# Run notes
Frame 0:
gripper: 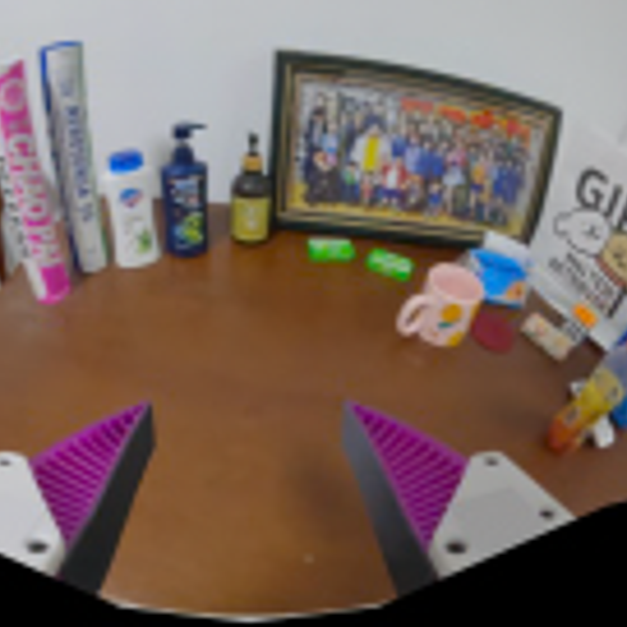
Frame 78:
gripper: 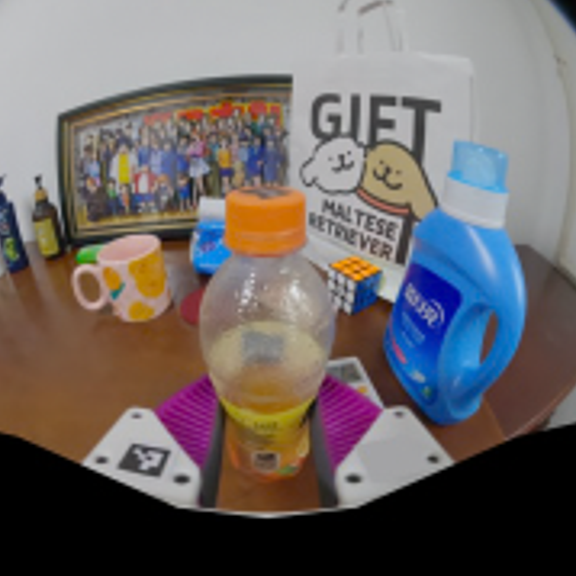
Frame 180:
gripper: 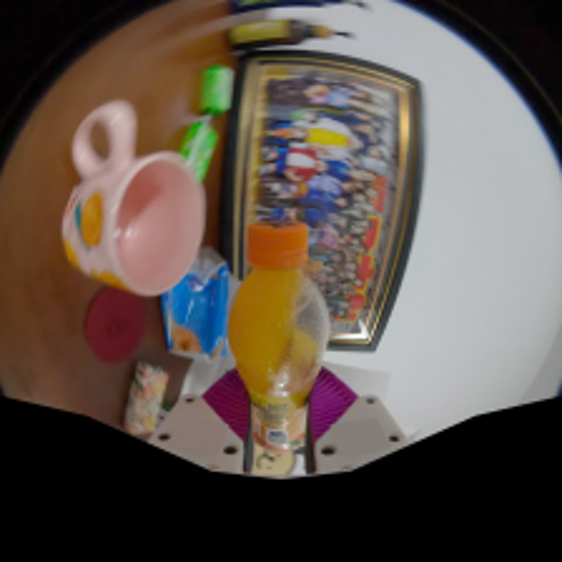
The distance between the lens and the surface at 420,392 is 58.7 cm.
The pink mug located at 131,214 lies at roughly 16.4 cm from the camera.
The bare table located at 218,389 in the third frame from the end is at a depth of 51.4 cm.
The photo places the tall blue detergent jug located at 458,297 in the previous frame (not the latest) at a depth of 19.4 cm.
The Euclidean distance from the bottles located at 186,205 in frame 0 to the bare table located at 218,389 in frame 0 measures 31.2 cm.
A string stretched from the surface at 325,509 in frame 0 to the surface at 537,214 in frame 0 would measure 75.3 cm.
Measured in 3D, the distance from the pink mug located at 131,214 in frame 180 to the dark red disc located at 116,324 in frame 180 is 11.6 cm.
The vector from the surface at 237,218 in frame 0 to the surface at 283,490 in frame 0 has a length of 48.5 cm.
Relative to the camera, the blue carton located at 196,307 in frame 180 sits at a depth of 27.1 cm.
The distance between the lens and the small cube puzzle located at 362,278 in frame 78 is 36.0 cm.
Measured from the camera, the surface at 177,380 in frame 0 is 51.4 cm away.
